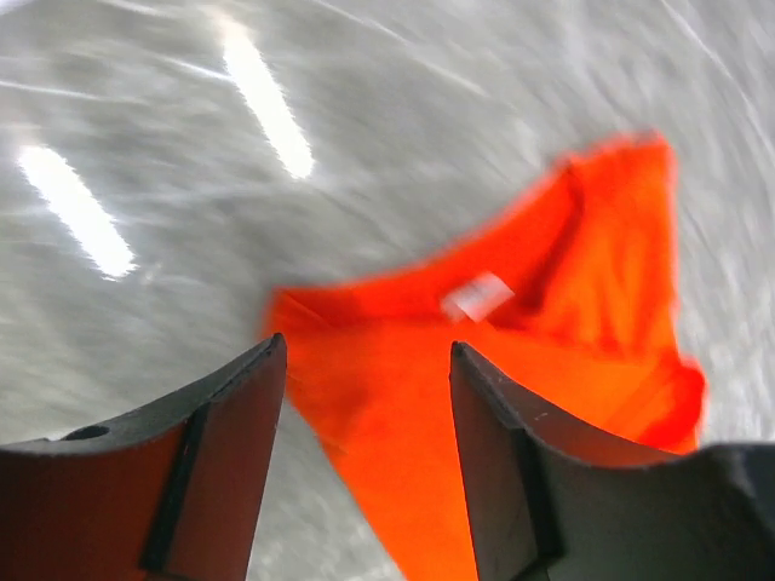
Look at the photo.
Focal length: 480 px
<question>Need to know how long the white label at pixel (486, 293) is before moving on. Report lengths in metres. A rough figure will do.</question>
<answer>0.03 m.</answer>
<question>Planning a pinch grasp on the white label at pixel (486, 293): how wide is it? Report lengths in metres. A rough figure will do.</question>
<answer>0.02 m.</answer>
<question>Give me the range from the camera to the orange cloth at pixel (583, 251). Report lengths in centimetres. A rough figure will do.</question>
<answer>26 cm.</answer>
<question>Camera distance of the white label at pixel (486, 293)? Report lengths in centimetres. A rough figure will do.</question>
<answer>25 cm.</answer>
